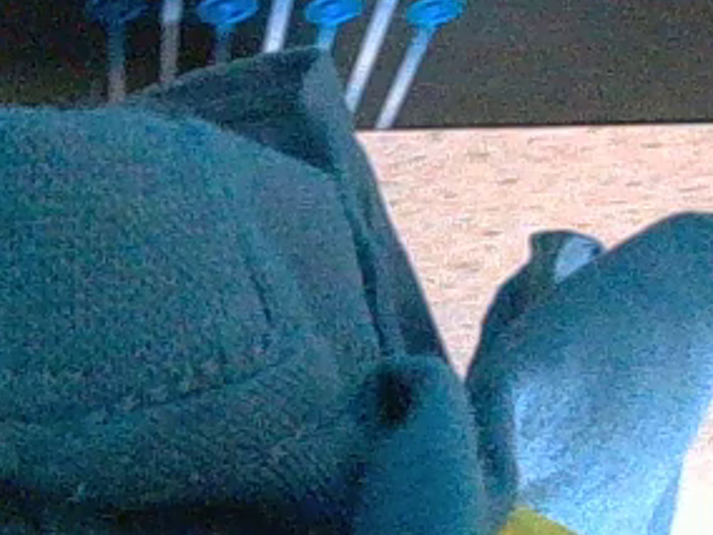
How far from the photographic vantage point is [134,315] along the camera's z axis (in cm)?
6.8

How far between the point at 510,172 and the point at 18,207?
372 mm

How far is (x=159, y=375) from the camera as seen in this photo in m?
0.068

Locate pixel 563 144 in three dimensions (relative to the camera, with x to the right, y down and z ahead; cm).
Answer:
(9.3, -5.6, 43.5)

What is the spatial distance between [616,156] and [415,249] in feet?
0.359

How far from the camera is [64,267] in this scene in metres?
0.067

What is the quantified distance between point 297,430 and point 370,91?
327 mm

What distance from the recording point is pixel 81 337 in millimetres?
67

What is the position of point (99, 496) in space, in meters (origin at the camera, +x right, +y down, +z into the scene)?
(-0.018, 0.016, 0.069)

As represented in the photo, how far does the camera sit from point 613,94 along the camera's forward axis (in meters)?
0.417

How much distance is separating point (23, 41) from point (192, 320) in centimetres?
28.7

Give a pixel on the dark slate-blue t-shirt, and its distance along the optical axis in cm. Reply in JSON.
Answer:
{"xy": [187, 430], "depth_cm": 6.9}

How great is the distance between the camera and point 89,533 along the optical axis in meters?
0.071

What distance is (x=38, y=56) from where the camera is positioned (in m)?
0.335

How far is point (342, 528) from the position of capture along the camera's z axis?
0.076 metres

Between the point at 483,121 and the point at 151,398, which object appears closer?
the point at 151,398

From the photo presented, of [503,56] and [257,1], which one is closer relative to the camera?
[257,1]
